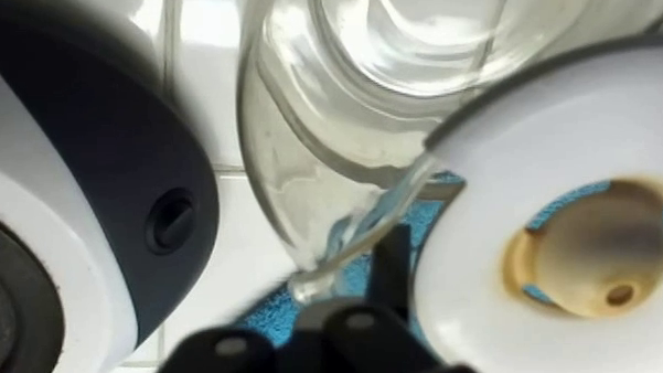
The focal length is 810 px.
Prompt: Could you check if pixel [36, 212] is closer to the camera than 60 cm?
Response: yes

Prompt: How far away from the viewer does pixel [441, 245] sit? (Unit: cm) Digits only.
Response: 16.3

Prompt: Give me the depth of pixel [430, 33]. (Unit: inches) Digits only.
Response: 10.8

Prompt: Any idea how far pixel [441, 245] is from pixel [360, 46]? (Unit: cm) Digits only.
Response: 12.1

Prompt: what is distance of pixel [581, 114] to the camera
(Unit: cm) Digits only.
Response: 14.8

